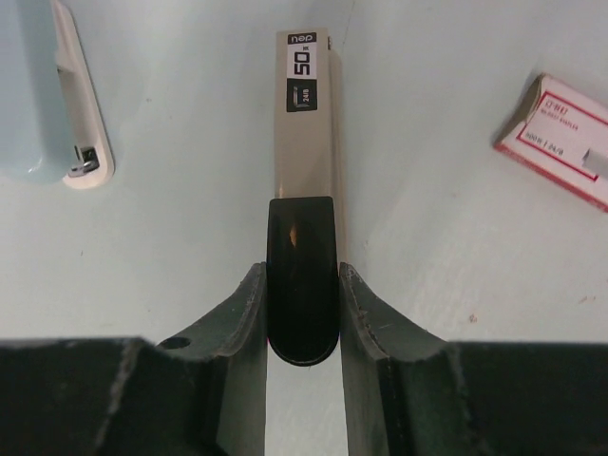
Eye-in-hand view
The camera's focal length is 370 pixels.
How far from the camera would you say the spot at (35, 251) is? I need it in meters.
Approx. 0.224 m

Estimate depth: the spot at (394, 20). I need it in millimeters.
Approx. 190 mm

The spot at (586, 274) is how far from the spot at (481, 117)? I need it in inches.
Approx. 3.9 in

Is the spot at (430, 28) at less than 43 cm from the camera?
Yes

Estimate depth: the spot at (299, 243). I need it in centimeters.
Approx. 13.9 cm

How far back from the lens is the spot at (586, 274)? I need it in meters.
Approx. 0.191 m

